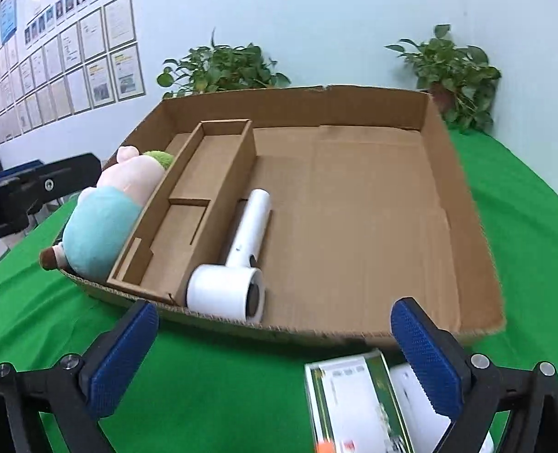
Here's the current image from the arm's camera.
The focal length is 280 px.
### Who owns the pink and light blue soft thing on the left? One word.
Unknown

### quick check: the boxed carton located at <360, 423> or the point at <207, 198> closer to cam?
The boxed carton located at <360, 423>.

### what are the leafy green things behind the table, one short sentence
They are leafy plants.

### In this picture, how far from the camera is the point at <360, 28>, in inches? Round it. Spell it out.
Thirty-nine inches.

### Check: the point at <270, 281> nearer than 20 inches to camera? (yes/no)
Yes.

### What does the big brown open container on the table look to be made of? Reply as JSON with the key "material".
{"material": "cardboard"}

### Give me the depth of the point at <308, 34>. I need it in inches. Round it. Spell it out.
Forty-two inches.

